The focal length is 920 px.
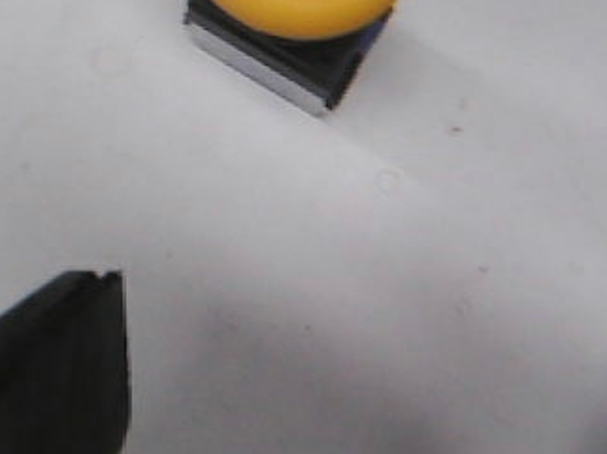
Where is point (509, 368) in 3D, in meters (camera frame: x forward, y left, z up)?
(0.212, -0.047, -0.032)

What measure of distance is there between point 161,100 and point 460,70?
0.070 metres

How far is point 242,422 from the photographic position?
0.685 feet

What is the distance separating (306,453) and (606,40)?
11.9 cm

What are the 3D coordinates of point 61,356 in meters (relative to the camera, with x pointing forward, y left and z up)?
(0.097, 0.024, -0.012)

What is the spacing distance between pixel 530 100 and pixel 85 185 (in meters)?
0.104

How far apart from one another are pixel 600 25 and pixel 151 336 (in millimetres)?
128

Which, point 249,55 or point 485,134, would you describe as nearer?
point 249,55

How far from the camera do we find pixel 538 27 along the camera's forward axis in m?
0.218

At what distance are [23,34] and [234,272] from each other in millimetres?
71

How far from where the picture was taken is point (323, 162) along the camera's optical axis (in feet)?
0.699

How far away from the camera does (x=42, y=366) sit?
93mm

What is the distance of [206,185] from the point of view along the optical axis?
21.2 cm

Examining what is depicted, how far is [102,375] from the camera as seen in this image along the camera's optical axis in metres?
0.107

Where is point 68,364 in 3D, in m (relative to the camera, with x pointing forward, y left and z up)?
(0.099, 0.023, -0.013)

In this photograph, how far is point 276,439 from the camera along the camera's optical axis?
0.685ft

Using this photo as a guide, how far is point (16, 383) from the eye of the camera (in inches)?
3.49

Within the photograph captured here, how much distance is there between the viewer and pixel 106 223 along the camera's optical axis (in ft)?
0.689

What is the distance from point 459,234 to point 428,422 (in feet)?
0.138

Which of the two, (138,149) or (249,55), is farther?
(138,149)
